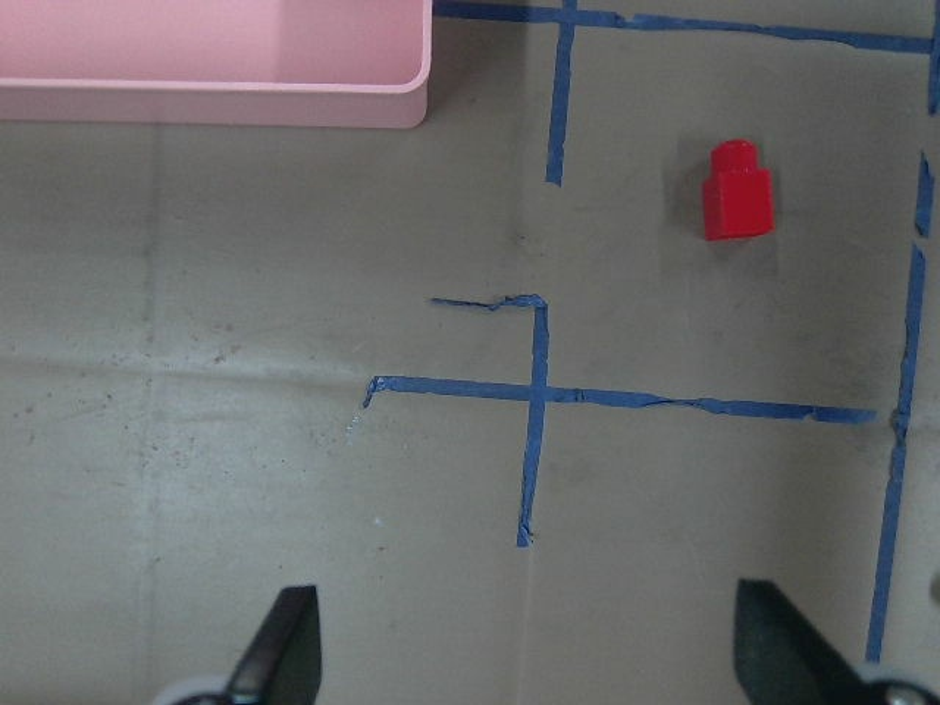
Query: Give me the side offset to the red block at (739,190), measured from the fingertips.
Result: 14.5cm right, more or less.
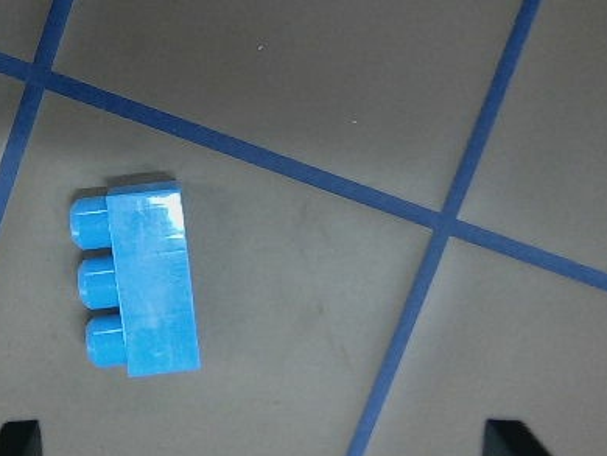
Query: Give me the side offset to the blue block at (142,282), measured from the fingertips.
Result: 4.9cm left, more or less.
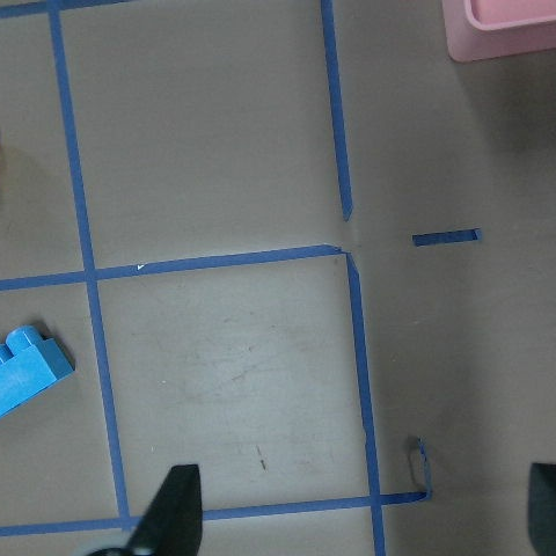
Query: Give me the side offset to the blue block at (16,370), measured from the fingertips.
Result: 28.8cm left, more or less.
